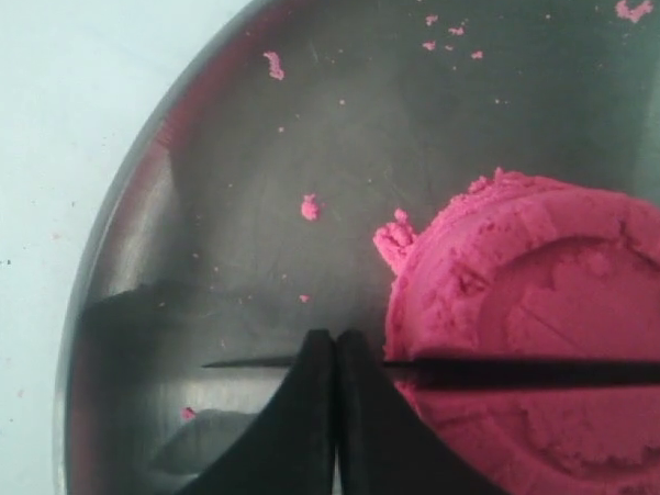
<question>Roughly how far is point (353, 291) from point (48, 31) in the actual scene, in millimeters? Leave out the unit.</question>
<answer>126</answer>
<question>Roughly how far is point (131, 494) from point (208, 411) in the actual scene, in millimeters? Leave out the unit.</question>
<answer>24</answer>
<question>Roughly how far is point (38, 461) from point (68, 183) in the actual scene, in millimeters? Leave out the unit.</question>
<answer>73</answer>
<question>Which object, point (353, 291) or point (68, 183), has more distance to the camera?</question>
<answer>point (68, 183)</answer>
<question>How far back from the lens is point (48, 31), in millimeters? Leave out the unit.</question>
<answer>166</answer>
